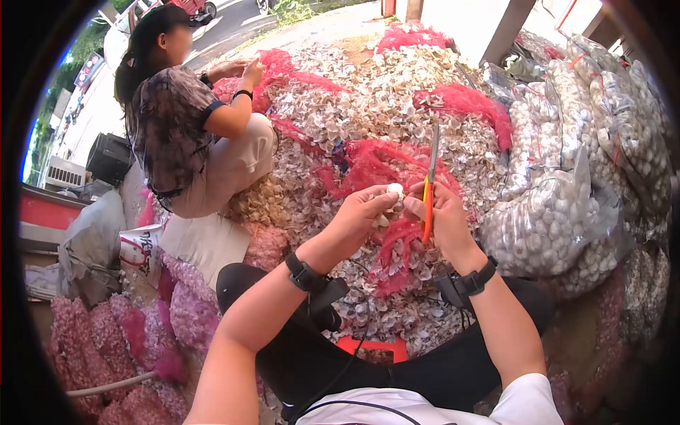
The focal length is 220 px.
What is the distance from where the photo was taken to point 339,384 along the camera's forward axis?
36.9 cm

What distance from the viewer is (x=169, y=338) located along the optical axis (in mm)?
703

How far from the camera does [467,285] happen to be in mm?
292

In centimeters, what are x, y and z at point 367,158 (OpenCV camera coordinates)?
(5.1, -22.9, 71.5)

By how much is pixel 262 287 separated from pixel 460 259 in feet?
0.99

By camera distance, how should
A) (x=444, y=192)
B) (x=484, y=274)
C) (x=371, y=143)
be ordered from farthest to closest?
(x=371, y=143) → (x=444, y=192) → (x=484, y=274)

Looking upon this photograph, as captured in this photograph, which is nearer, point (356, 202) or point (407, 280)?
point (356, 202)

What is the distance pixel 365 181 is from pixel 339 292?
50.6 cm

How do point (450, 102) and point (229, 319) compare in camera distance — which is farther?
point (450, 102)

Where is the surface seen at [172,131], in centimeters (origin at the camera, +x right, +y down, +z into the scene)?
(-47.4, -24.8, 38.5)

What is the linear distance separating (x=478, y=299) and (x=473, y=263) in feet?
0.21

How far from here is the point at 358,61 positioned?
0.97 metres

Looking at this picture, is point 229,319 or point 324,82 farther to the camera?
point 324,82

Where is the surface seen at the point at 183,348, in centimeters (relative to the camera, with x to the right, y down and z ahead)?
(-89.2, 64.5, 75.2)

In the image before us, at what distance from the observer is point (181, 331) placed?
70.9cm

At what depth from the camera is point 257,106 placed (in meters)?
0.86

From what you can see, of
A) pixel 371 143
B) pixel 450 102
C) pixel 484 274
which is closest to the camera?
pixel 484 274

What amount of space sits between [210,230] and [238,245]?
198 mm

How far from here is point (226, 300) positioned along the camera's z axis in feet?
1.15

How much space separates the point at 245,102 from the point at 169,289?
951 mm

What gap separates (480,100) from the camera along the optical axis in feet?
2.82

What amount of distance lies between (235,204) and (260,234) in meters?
0.18

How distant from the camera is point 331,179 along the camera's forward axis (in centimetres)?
75.8
